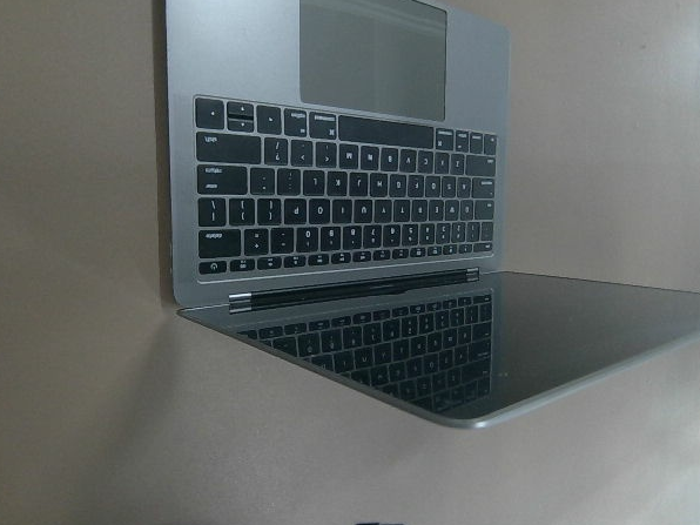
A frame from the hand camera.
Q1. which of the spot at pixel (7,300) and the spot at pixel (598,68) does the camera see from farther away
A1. The more distant is the spot at pixel (598,68).

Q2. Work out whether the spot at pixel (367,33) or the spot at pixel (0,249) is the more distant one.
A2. It would be the spot at pixel (367,33).

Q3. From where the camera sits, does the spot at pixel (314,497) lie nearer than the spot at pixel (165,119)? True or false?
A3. False.

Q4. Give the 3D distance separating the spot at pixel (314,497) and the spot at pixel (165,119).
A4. They're about 0.278 metres apart.

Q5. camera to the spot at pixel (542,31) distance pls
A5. 0.519 metres or so.

